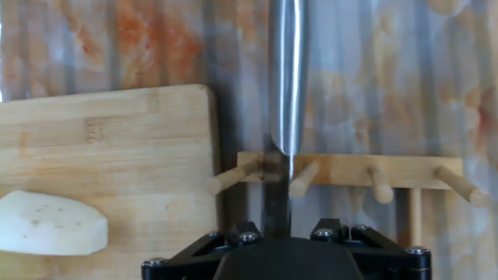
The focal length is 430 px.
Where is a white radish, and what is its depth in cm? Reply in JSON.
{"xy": [41, 221], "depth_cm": 30.6}
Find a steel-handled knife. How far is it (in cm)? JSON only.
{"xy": [286, 48], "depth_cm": 23.8}
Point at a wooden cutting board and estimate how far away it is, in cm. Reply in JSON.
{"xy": [93, 135], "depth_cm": 33.3}
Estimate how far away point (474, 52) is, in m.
0.31
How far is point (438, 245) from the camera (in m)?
0.31
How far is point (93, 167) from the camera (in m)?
0.33
